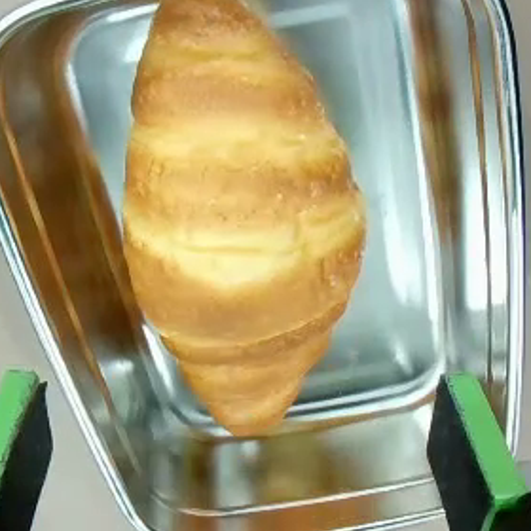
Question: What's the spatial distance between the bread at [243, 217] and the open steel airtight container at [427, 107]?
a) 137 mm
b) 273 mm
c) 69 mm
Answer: c)

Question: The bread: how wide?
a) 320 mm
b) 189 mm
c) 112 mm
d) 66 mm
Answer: d)

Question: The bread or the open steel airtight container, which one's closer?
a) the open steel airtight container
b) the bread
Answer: b)

